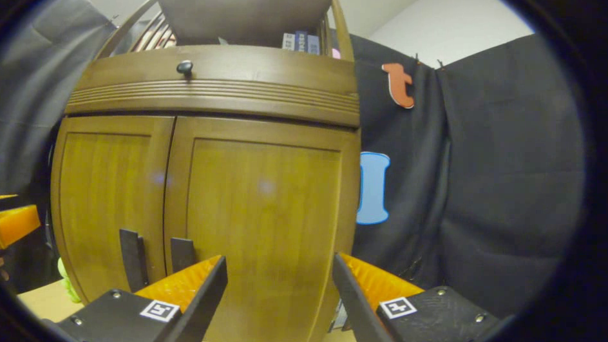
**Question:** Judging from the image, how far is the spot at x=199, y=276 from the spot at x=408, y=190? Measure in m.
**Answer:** 0.854 m

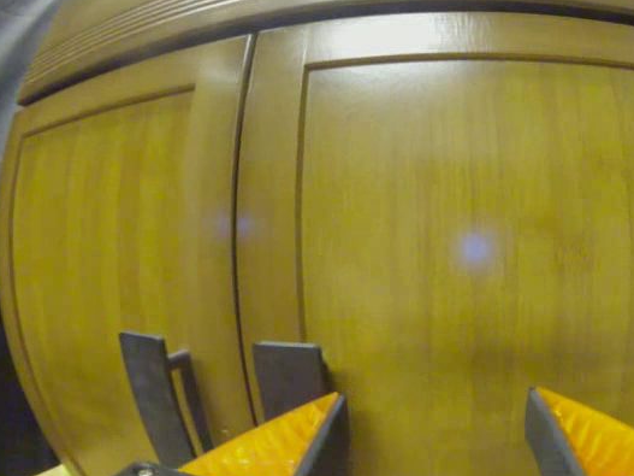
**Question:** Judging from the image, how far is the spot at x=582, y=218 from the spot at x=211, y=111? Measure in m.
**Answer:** 0.204 m

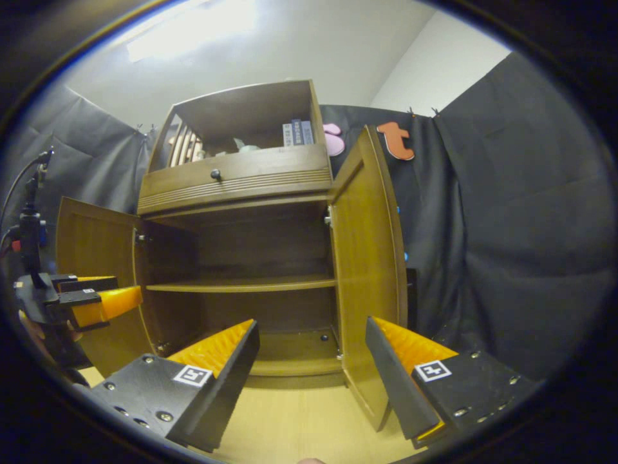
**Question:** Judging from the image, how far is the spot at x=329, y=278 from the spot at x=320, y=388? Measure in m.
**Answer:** 0.372 m

